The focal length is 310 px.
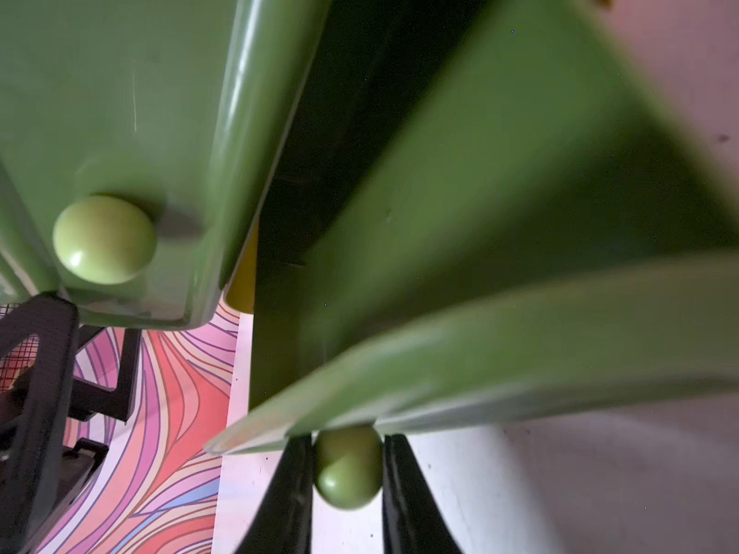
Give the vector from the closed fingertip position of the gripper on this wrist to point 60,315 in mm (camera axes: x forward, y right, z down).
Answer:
(25, -121, -36)

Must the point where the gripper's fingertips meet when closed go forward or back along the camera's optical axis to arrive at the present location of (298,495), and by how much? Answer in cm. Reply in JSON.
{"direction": "back", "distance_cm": 2.9}

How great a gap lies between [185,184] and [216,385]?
2.011 ft

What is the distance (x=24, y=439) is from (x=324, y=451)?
0.407 ft

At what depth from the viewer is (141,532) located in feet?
1.675

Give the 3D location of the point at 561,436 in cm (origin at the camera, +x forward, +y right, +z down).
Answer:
(8.6, 5.1, 4.0)

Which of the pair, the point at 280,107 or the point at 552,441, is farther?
the point at 552,441

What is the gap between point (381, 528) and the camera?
0.062m

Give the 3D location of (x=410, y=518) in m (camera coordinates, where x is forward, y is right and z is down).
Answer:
(0.060, 0.008, 0.043)

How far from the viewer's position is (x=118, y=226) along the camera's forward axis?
7.1 centimetres

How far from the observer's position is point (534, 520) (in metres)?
0.088

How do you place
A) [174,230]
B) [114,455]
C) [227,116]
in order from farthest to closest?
[114,455] > [174,230] > [227,116]

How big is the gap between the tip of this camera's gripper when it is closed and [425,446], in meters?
0.037

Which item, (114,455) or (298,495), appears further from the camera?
(114,455)

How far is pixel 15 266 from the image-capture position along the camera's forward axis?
9.5 centimetres

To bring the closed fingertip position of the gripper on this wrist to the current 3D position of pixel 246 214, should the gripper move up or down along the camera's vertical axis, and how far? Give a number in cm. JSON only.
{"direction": "up", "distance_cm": 6.7}

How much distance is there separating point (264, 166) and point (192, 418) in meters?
0.638

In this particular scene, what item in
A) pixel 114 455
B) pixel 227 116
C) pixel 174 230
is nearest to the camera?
pixel 227 116

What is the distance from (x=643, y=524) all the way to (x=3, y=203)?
0.168m

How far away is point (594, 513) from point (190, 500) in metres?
0.681

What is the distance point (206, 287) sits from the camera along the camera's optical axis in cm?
11.6

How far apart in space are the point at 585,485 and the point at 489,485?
30 mm

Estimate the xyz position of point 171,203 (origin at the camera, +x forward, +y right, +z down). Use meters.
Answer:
(0.080, -0.052, -0.018)

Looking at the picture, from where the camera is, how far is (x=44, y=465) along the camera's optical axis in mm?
113

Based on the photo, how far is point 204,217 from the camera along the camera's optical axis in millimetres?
82

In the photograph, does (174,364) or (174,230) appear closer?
(174,230)

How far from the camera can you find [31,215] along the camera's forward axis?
0.080m
